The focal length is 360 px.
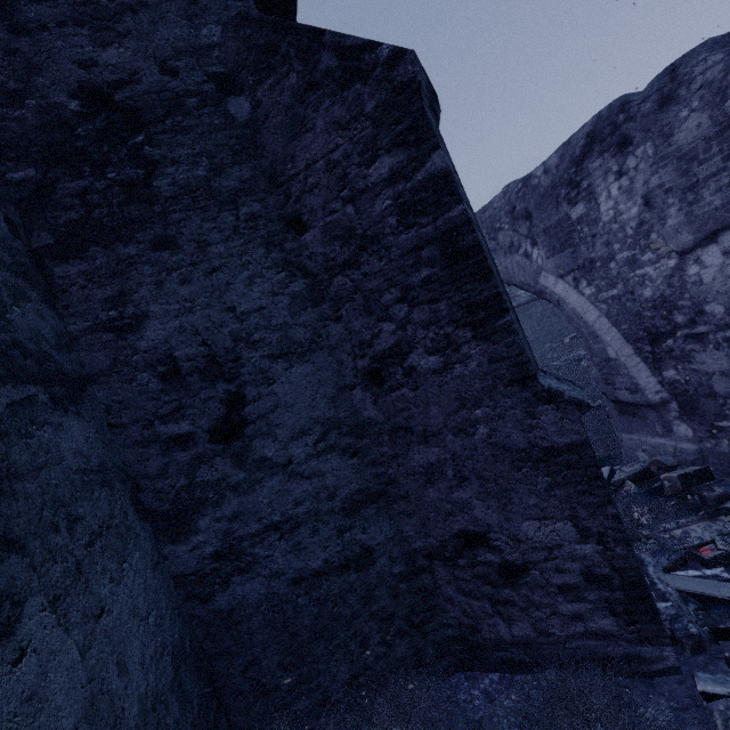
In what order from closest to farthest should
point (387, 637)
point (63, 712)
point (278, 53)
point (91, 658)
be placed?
point (63, 712)
point (91, 658)
point (278, 53)
point (387, 637)

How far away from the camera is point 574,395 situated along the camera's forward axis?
2691 mm

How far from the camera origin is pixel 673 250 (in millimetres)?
3746

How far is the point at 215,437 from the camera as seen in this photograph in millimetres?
3059

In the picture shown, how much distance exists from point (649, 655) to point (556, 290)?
4338mm

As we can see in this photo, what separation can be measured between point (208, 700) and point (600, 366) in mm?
5669

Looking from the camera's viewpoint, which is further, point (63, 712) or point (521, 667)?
point (521, 667)

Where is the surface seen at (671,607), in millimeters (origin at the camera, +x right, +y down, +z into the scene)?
(2540, 2010, 3027)

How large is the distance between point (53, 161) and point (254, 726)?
486cm

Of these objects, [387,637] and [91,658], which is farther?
[387,637]

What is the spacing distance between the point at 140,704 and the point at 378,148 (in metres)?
3.91

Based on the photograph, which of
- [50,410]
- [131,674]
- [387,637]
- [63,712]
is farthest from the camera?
[387,637]

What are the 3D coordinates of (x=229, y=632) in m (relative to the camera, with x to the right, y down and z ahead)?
(-1.11, 2.20, 3.00)

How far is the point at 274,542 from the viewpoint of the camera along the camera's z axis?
3113 millimetres

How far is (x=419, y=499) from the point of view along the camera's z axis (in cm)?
323

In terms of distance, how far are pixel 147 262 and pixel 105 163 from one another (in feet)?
2.87

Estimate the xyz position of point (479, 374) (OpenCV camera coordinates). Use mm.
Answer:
(905, 77, 2881)

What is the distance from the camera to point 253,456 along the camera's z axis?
10.2 feet

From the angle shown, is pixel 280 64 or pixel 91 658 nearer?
pixel 91 658

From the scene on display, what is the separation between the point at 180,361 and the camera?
3.04 meters

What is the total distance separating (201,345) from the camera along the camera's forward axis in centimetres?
308

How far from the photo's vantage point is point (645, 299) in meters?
4.20

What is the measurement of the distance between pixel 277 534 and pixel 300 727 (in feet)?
4.99
